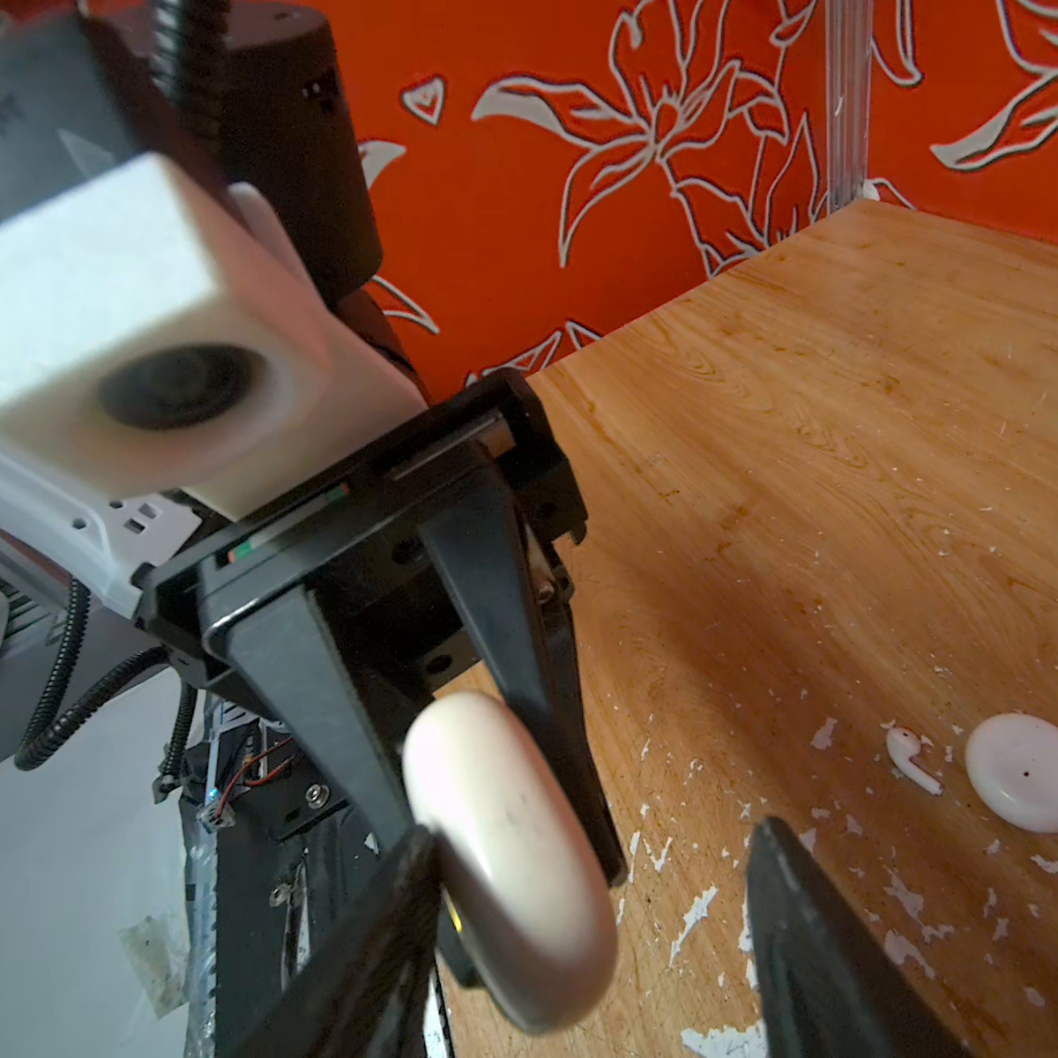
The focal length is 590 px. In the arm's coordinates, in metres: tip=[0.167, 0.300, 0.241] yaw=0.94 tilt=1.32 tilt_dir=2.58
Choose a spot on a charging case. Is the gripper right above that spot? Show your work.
Charging case: pixel (512, 860)
Spot straight below the gripper: (591, 851)
Gap right in the image ≈ -0.011 m
Gap up in the image ≈ -0.002 m
Image right, in the arm's axes = (cos(yaw), sin(yaw)) = (cos(0.94), sin(0.94)) = (0.590, 0.808)
Image up, in the arm's axes = (-sin(yaw), cos(yaw)) = (-0.808, 0.590)
Move = gap right × image right + gap up × image up = -0.011 × (0.590, 0.808) + (-0.002) × (-0.808, 0.590) = (-0.005, -0.010) m
Target = tip + move = (0.167, 0.300) + (-0.005, -0.010) = (0.162, 0.290) m
Length of the move = √((-0.005)² + (-0.010)²) = 0.011 m
Lined up (within 0.02 m)? 0.011 < 0.02, so yes
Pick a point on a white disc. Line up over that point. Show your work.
White disc: pixel (1029, 773)
Spot straight below the gripper: (591, 851)
Gap right in the image ≈ 0.147 m
Gap up in the image ≈ 0.087 m
Image right, in the arm's axes = (cos(yaw), sin(yaw)) = (cos(0.94), sin(0.94)) = (0.590, 0.808)
Image up, in the arm's axes = (-sin(yaw), cos(yaw)) = (-0.808, 0.590)
Move = gap right × image right + gap up × image up = 0.147 × (0.590, 0.808) + 0.087 × (-0.808, 0.590) = (0.016, 0.170) m
Target = tip + move = (0.167, 0.300) + (0.016, 0.170) = (0.183, 0.470) m
Length of the move = √(0.016² + 0.170²) = 0.171 m
Lined up before moving (within 0.02 m)? 0.171 ≥ 0.02, so no
